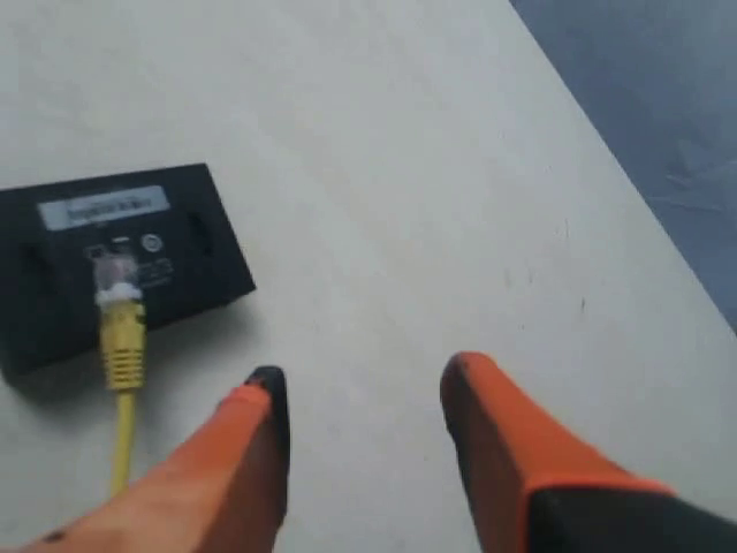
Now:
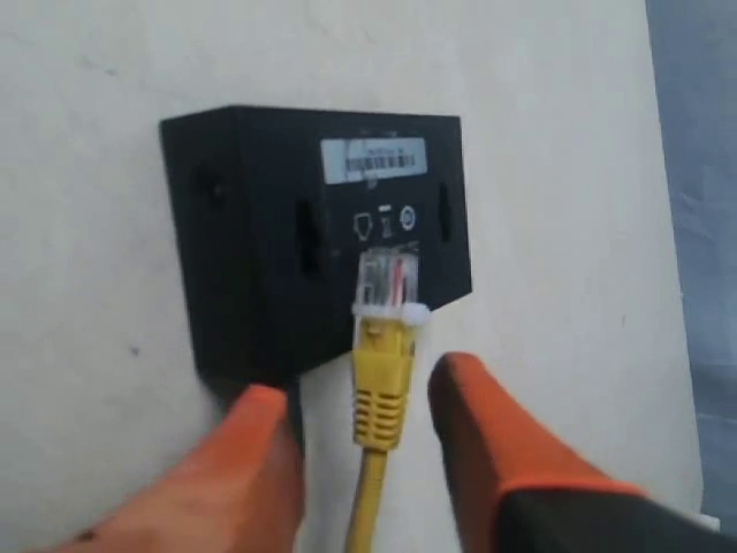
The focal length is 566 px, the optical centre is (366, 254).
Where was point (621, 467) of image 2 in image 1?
[638, 453]
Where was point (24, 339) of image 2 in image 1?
out of view
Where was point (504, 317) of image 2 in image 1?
[382, 317]
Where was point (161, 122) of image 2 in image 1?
out of view
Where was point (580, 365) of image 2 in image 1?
[524, 353]
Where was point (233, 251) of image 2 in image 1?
out of view
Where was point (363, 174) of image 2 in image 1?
[89, 219]
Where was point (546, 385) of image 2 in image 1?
hidden
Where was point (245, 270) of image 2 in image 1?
out of view
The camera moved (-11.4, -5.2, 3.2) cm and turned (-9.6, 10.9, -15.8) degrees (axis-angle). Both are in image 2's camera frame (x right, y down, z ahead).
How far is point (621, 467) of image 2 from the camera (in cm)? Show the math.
Same point in image 1: (638, 453)
Lens distortion: small
With the camera's turn undone = (638, 453) rotated by (9.6, -10.9, 15.8) degrees = (463, 389)
Disparity in x = 463 - 621 = -158 px
Pixels from centre = 463 - 366 = 97 px
Depth = (focal length · move right - pixels from centre · move ahead) / disparity = (566 · (-11.4) - 97 · 3.2) / (-158) = (-6452.4 - 310.4) / (-158) = -6762.8 / (-158) = 42.8 cm
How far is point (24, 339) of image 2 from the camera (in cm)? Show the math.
Same point in image 1: out of view, so can't triangulate
Depth ≈ 9.5 cm
